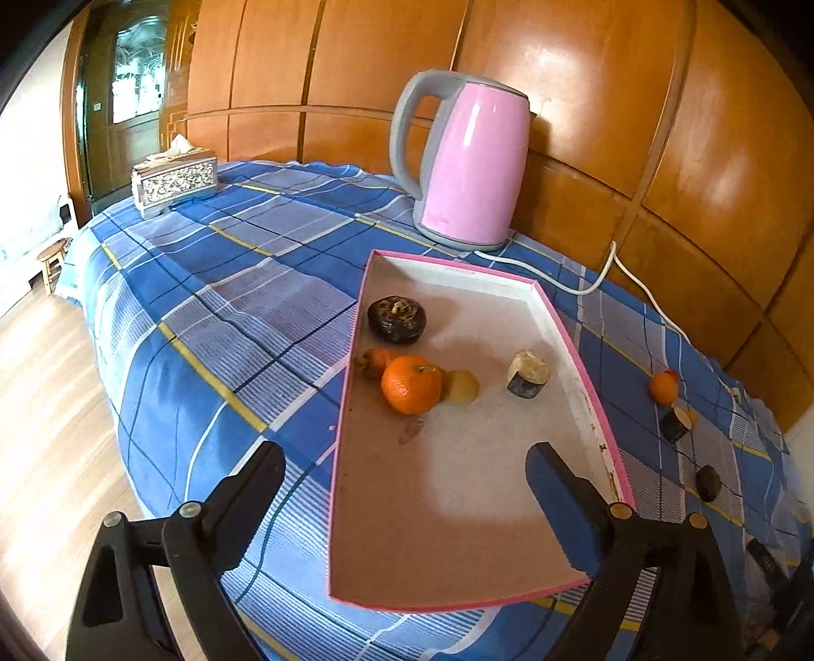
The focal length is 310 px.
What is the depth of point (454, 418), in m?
0.209
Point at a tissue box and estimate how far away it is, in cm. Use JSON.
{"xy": [165, 182], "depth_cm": 36.0}
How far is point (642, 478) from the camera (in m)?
0.199
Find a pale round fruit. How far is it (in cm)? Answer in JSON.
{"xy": [462, 389], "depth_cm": 20.2}
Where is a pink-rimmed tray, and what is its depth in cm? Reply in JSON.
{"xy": [439, 521], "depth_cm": 15.6}
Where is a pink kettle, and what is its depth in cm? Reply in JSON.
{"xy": [464, 191], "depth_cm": 35.0}
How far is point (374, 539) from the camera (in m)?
0.144
